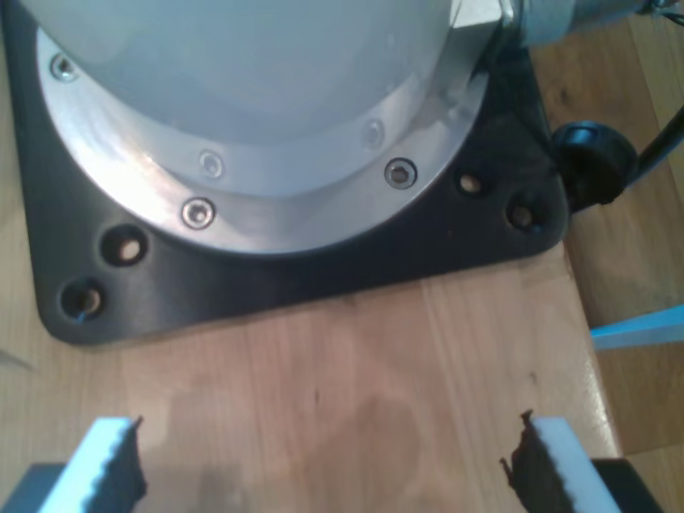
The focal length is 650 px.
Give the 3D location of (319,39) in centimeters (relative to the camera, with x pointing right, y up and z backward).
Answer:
(-0.3, 2.6, -7.8)

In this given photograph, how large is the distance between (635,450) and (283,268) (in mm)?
997

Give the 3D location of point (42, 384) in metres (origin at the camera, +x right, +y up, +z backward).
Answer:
(-0.080, -0.033, -0.176)

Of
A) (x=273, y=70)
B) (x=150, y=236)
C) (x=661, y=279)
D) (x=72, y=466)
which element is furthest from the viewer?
(x=661, y=279)

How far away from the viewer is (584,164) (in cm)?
18.4

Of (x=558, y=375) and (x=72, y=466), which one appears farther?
(x=558, y=375)

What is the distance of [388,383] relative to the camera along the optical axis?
0.585 feet

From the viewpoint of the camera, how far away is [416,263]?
0.585 ft

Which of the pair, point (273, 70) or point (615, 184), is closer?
point (273, 70)

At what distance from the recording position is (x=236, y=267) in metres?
0.169

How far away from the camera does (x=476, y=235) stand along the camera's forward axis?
0.590 feet

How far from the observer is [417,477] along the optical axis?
0.175 metres

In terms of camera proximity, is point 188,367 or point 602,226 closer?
point 188,367

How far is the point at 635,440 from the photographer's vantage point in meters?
1.007

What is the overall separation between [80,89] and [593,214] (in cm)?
104.6

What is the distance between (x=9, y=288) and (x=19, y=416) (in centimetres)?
3.5

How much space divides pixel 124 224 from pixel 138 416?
2.03 inches

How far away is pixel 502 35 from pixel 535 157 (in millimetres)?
53

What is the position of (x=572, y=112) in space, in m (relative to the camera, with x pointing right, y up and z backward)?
(0.374, 0.242, -1.071)

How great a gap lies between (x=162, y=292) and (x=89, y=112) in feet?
0.163

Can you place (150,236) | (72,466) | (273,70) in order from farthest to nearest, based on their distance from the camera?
(150,236) → (72,466) → (273,70)

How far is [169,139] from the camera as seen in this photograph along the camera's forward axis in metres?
0.112

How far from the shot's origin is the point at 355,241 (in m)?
0.170
